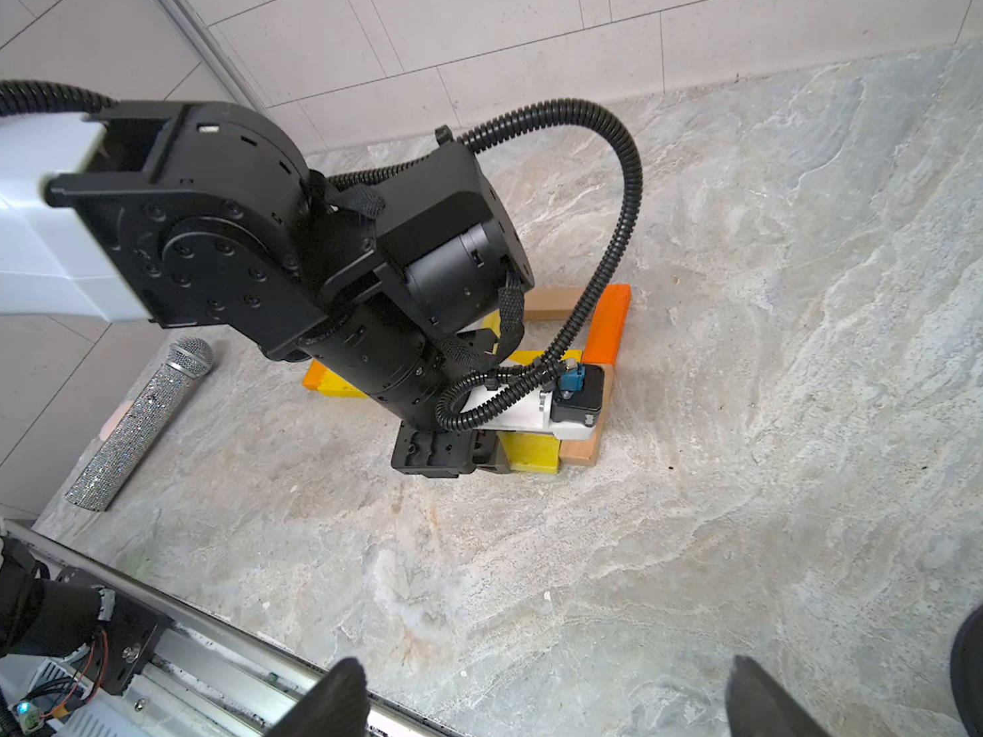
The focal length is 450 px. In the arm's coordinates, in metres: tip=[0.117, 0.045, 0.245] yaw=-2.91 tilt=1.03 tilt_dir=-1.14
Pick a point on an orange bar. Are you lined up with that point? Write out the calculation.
Orange bar: at (609, 328)
Spot straight below the gripper: (654, 700)
Offset right in the image ~ -0.007 m
Offset up in the image ~ 0.282 m
Image right, in the arm's axes = (cos(yaw), sin(yaw)) = (cos(-2.91), sin(-2.91)) = (-0.973, -0.230)
Image up, in the arm's axes = (-sin(yaw), cos(yaw)) = (0.230, -0.973)
Move = offset right * image right + offset up * image up = -0.007 * (-0.973, -0.230) + 0.282 * (0.230, -0.973) = (0.072, -0.273) m
New position = tip + move = (0.117, 0.045) + (0.072, -0.273) = (0.189, -0.228) m
Distance to move = sqrt(0.072**2 + (-0.273)**2) = 0.282 m
Lined up (within 0.02 m)? 0.282 >= 0.02, so no
